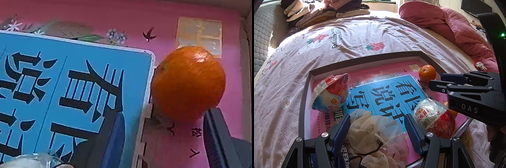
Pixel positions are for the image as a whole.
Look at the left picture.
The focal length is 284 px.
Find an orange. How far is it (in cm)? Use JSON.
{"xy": [188, 84], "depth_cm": 13.5}
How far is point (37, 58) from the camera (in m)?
0.18
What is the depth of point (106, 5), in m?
0.21
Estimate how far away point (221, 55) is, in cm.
18.7
